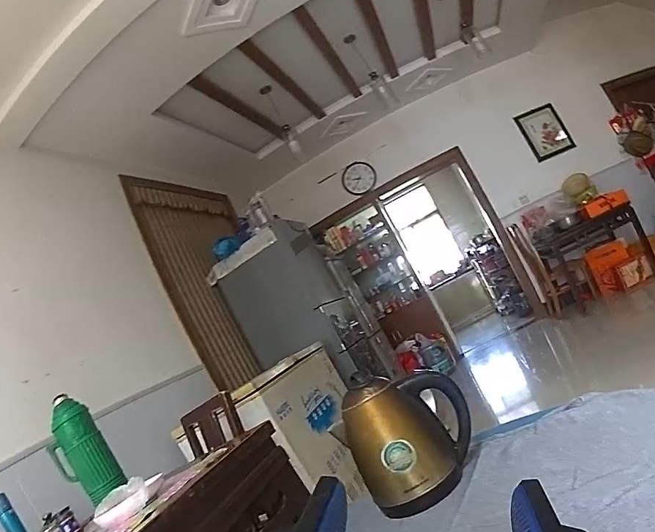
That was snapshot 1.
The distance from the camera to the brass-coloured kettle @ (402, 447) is 2.0 feet.
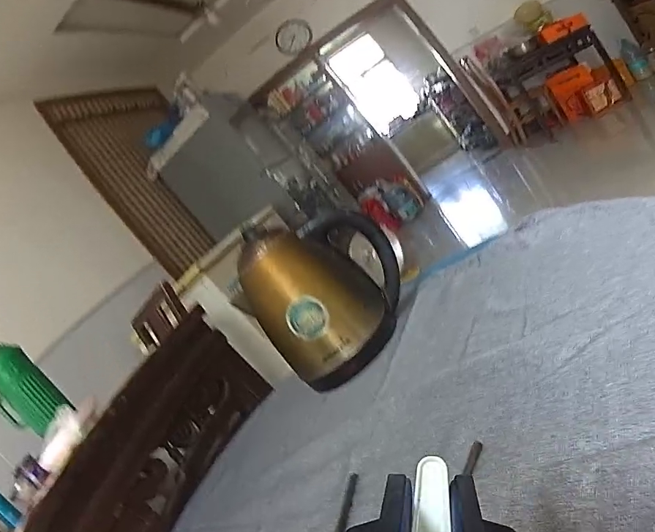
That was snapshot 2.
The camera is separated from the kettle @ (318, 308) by 1.8 feet.
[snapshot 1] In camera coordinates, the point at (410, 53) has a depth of 12.2 feet.
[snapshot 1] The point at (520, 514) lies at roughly 0.3 feet from the camera.
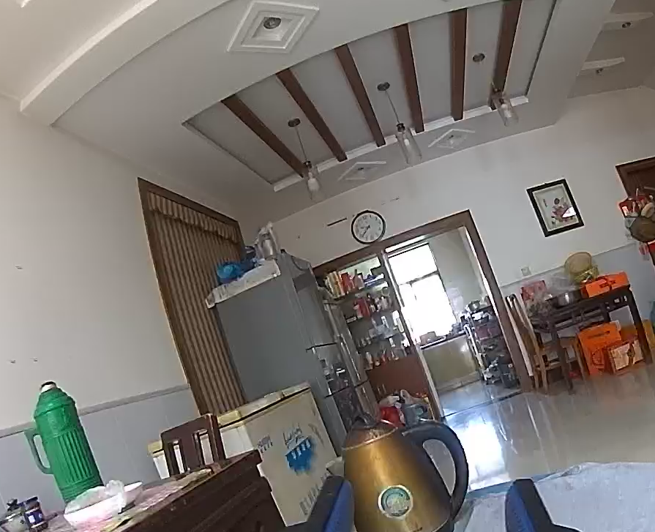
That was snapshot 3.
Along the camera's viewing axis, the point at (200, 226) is 11.9 feet out.
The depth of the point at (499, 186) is 14.8 feet.
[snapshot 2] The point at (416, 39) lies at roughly 13.3 feet from the camera.
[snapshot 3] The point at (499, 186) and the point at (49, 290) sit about 13.7 feet from each other.
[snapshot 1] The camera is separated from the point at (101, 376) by 6.3 feet.
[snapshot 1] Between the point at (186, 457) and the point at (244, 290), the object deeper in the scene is the point at (244, 290).
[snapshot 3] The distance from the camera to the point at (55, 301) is 6.0 feet.
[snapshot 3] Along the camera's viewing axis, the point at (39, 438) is 3.1 feet out.
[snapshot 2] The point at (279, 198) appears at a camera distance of 9.6 feet.
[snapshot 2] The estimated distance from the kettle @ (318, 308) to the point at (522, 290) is 0.8 feet.
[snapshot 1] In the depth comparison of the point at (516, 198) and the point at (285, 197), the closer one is the point at (516, 198).
